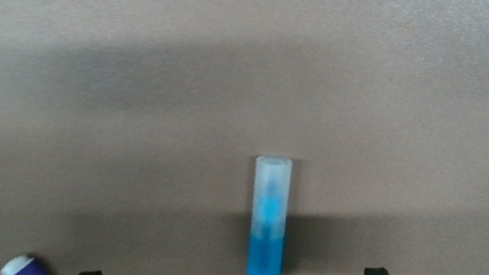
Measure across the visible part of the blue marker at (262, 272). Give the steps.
Physical span ~ 1.6 cm
Opposite edges: (247, 271), (281, 274)
Span in the image = sqrt((281 - 247)**2 + (274 - 271)**2) = 34 px
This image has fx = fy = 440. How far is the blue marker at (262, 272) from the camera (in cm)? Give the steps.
Distance = focal length * physical span / span in the image = 440 * 1.6 / 34 = 20.7 cm
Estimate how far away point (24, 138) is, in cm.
21.2
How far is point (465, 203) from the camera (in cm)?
19.1
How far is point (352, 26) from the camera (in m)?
0.183
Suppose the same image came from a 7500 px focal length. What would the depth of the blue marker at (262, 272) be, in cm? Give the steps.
Distance = focal length * physical span / span in the image = 7500 * 1.6 / 34 = 352.9 cm
